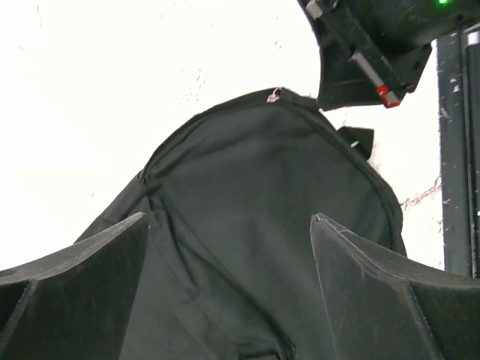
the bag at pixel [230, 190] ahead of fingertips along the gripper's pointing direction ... 0.114 meters.
